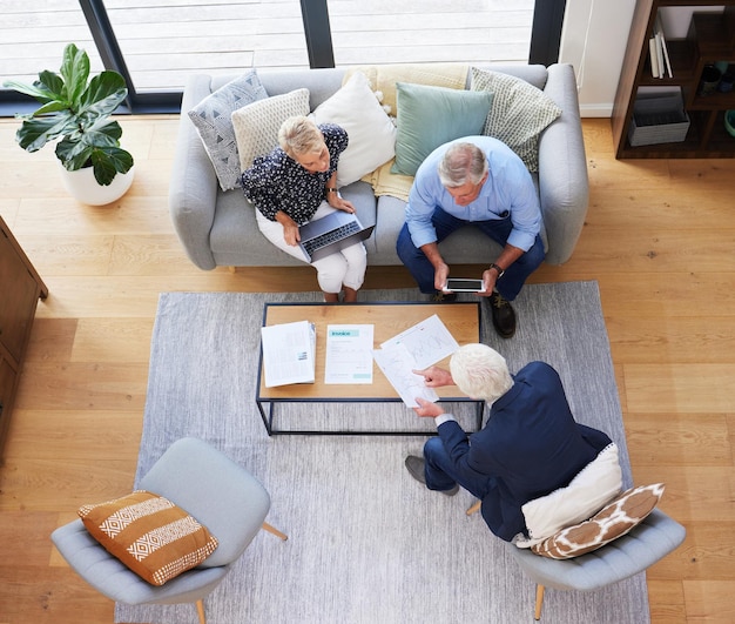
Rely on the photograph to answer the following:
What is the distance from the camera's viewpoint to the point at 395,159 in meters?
3.48

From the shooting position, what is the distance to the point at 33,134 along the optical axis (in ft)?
11.2

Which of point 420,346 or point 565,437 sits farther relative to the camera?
point 420,346

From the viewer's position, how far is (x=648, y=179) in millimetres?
3838

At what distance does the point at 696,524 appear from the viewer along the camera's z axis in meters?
2.99

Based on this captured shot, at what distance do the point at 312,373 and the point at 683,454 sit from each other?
5.00 ft

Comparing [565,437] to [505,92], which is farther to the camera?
[505,92]

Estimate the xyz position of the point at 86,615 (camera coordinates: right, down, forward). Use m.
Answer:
(-1.07, 1.15, 2.97)

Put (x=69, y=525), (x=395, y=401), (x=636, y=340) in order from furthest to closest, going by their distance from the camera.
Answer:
(x=636, y=340), (x=395, y=401), (x=69, y=525)

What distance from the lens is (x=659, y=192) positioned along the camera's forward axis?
3791 millimetres

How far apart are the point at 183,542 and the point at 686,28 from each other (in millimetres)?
3120

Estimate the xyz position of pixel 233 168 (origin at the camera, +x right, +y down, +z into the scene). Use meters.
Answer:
(-0.58, -0.62, 3.37)

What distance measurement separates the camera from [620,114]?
12.6ft

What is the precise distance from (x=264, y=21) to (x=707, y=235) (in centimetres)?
254

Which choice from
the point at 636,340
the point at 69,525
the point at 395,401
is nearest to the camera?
the point at 69,525

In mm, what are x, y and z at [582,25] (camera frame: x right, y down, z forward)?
(1005, -1336, 3654)

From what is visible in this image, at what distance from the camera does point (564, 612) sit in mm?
2855

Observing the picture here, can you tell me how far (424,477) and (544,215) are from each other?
1.17 meters

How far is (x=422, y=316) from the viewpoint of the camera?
3053mm

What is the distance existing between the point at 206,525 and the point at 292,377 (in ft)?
2.03

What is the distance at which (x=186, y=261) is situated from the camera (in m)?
3.75

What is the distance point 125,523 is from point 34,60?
307 cm

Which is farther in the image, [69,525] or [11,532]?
[11,532]
